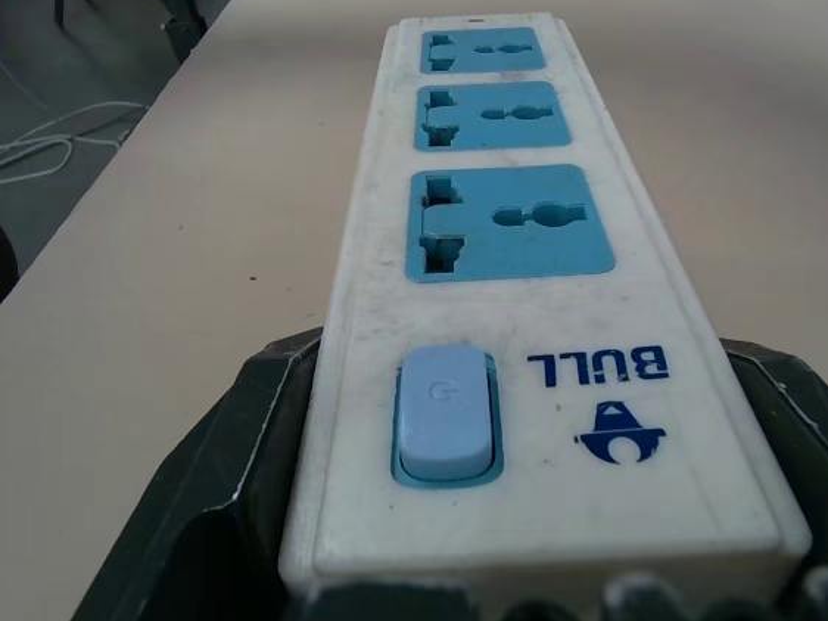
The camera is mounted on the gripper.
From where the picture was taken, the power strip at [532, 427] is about 6.8 cm away.
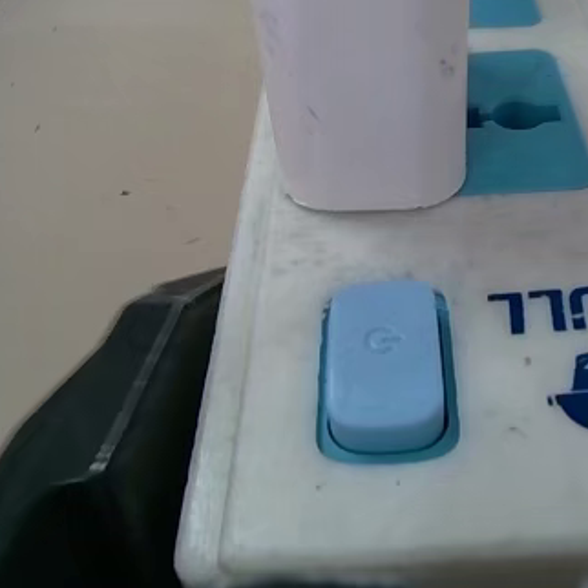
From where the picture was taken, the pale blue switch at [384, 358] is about 6.7 cm away.
